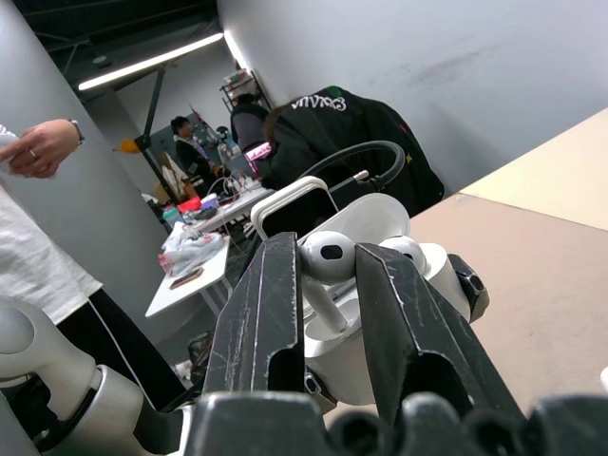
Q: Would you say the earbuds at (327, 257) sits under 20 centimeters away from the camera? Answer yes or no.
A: yes
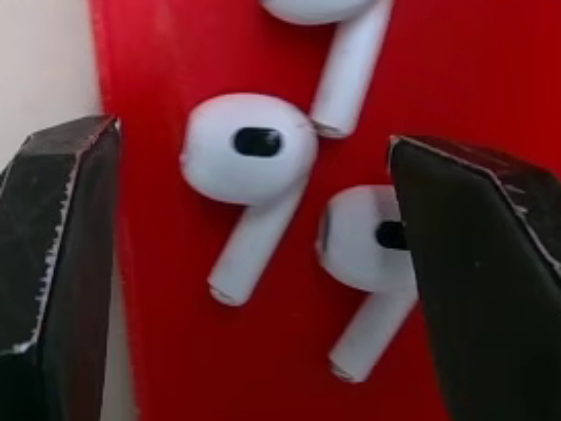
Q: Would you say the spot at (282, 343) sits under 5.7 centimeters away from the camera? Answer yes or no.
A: no
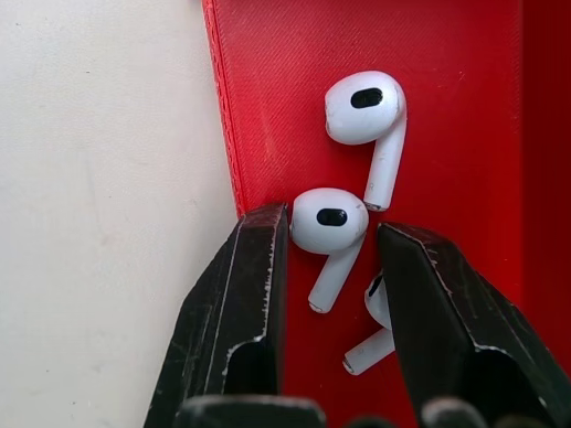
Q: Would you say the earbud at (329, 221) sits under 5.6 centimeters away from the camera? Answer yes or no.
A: no
